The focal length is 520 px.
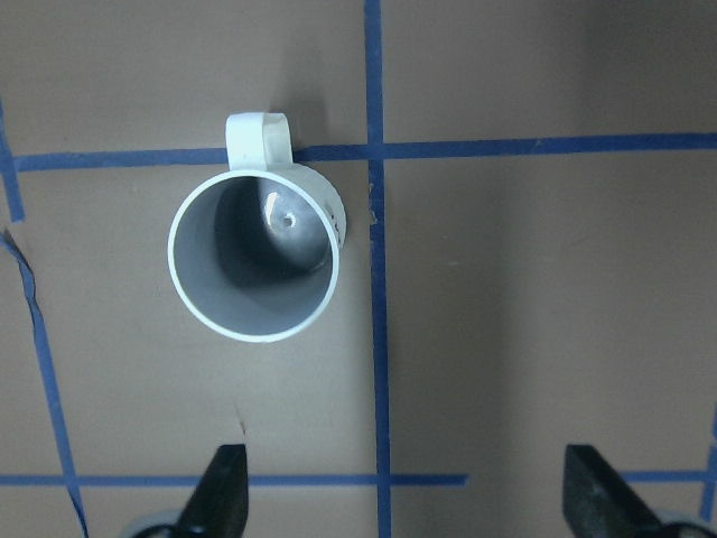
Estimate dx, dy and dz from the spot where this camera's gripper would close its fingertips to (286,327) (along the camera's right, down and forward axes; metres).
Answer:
(-0.051, -0.028, 0.107)

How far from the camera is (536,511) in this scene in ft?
1.30

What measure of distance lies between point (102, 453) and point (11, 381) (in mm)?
84

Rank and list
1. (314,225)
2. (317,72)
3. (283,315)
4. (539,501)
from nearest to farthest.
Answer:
(283,315)
(317,72)
(314,225)
(539,501)

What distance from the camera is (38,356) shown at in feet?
1.22

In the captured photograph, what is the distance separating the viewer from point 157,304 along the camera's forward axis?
359 millimetres

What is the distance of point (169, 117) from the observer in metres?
0.32

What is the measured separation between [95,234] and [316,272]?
0.15 metres

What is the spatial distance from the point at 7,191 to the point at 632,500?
38.2 cm

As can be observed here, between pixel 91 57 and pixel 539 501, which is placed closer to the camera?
pixel 91 57

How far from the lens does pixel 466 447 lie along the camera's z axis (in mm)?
382

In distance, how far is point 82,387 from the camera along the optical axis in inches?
14.91

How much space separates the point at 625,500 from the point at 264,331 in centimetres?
18.8

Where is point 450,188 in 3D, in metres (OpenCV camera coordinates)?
(0.057, -0.052, 0.329)

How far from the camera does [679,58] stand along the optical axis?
304mm

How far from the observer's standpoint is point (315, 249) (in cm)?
34.3

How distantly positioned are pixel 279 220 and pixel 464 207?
0.12 metres

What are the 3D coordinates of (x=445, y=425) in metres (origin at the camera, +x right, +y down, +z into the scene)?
(0.061, 0.112, 0.378)

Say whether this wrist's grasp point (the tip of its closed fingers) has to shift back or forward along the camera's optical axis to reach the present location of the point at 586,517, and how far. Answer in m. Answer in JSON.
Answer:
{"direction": "back", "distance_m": 0.030}

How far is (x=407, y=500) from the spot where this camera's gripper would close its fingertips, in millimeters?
265

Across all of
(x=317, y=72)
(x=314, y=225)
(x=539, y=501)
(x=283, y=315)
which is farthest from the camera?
(x=539, y=501)

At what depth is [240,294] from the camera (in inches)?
11.78

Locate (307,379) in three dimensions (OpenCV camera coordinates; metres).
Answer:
(-0.039, 0.077, 0.371)

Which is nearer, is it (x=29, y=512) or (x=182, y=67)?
(x=182, y=67)

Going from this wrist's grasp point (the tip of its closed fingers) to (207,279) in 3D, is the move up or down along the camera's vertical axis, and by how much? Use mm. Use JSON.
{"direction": "up", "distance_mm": 53}

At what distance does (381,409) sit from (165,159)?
0.23 m

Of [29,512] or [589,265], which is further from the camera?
[29,512]
